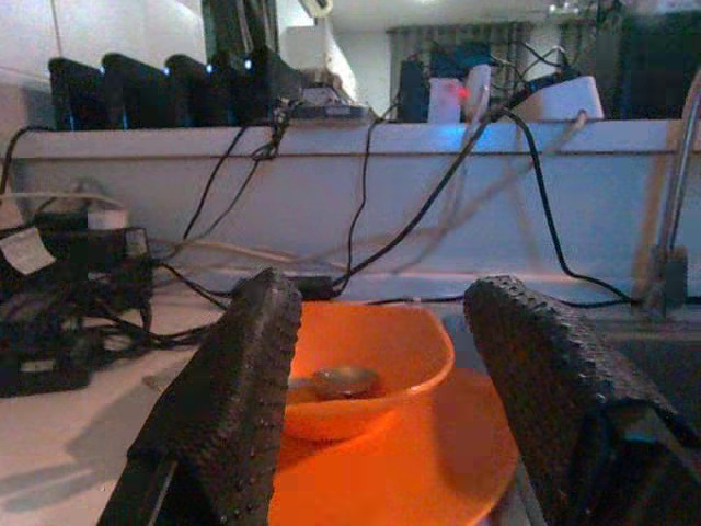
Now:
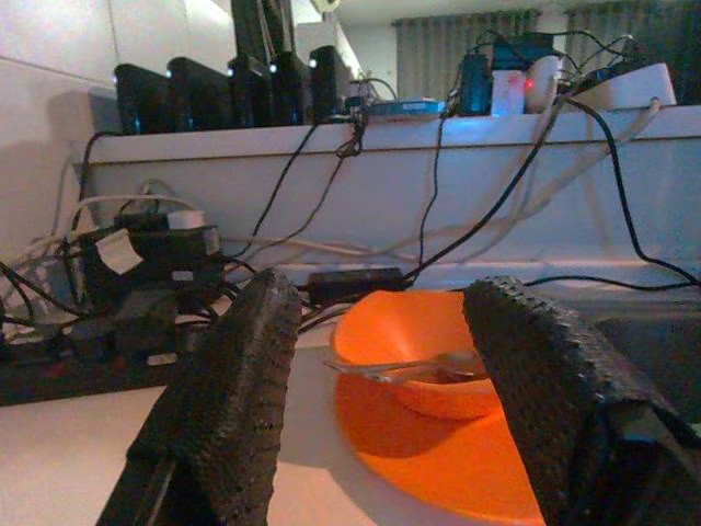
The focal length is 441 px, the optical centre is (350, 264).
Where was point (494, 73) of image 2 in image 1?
[431, 81]
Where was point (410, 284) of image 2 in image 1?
[338, 293]
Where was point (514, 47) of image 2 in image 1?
[451, 55]
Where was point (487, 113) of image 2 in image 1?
[424, 120]
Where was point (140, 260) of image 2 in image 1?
[52, 260]
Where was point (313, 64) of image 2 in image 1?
[248, 65]
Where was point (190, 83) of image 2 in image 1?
[122, 81]
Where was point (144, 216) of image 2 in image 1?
[63, 215]
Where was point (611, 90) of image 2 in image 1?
[541, 101]
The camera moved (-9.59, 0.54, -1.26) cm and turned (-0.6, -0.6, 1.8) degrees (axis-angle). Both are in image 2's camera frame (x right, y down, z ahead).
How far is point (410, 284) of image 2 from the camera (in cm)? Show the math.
Match in image 1: (338, 293)
Lens distortion: small
Without the rotation = (338, 293) rotated by (0.6, 0.6, -1.8) degrees = (343, 289)
Parallax in x = 343 - 410 = -67 px
Pixels from centre = 343 - 350 = -7 px
Depth = (focal length * move right - pixels from centre * move ahead) / parallax = (441 * (-9.59) - (-7) * (-1.26)) / (-67) = (-4229.19 - 8.82) / (-67) = -4238.01 / (-67) = 63.3 cm
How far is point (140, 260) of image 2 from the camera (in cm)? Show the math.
Match in image 1: (52, 260)
Lens distortion: small
Without the rotation = (52, 260) rotated by (0.6, 0.6, -1.8) degrees = (59, 265)
Parallax in x = 59 - 140 = -81 px
Pixels from centre = 59 - 350 = -291 px
Depth = (focal length * move right - pixels from centre * move ahead) / parallax = (441 * (-9.59) - (-291) * (-1.26)) / (-81) = (-4229.19 - 366.66) / (-81) = -4595.85 / (-81) = 56.7 cm
